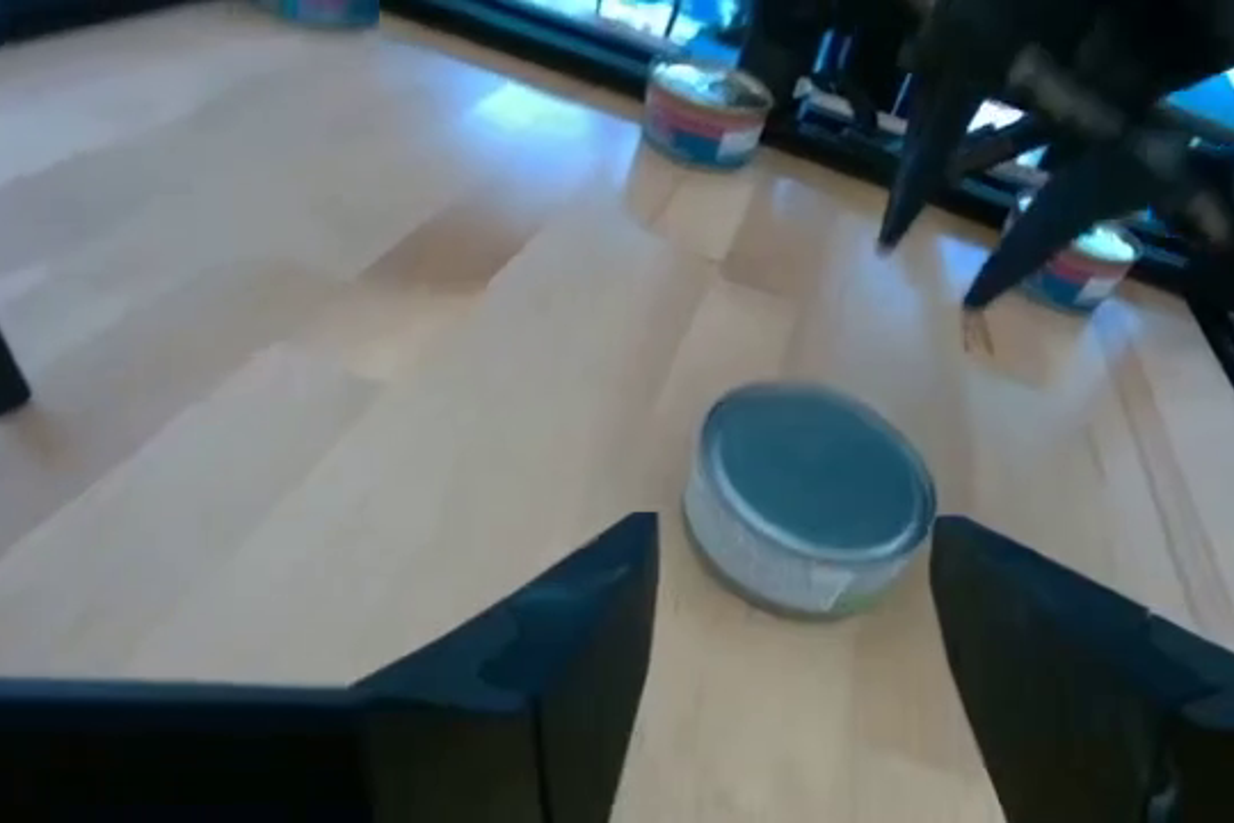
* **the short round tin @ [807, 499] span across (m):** 0.08
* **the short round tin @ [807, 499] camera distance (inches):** 10
